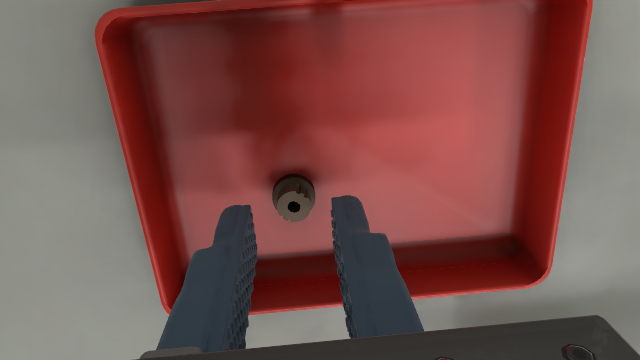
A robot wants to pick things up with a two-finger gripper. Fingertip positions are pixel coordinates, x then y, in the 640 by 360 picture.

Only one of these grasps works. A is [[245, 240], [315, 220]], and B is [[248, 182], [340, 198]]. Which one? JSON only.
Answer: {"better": "B", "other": "slips"}

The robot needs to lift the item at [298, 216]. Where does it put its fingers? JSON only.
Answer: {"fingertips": [[246, 188], [341, 192]]}

